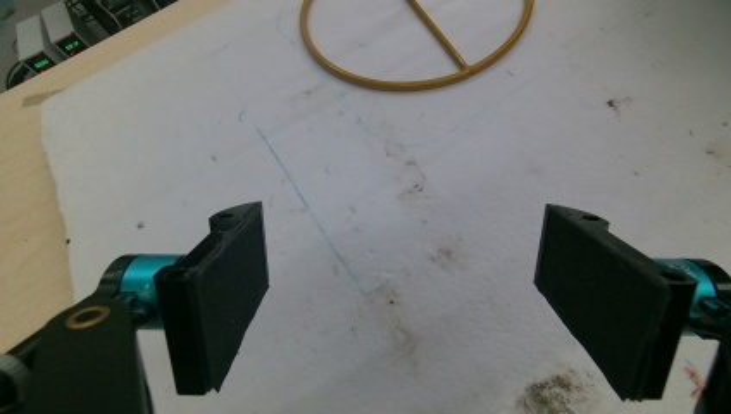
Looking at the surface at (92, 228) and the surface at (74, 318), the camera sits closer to the surface at (74, 318).
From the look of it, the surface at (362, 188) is 19.8 centimetres from the camera.
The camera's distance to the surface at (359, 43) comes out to 24.9 centimetres.
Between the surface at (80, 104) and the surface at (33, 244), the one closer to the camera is the surface at (33, 244).
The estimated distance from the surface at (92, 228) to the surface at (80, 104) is 11.2 centimetres.
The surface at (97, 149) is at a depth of 24.2 centimetres.
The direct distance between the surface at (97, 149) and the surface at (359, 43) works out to 18.6 centimetres.
